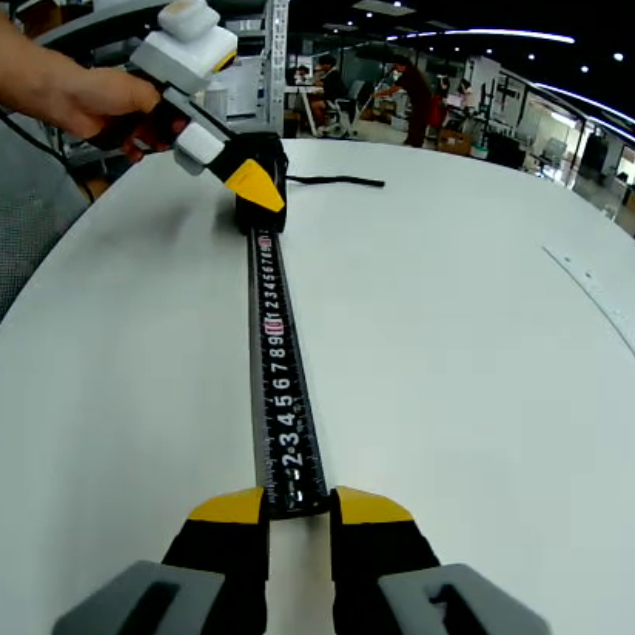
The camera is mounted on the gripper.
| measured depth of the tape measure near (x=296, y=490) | 11cm |
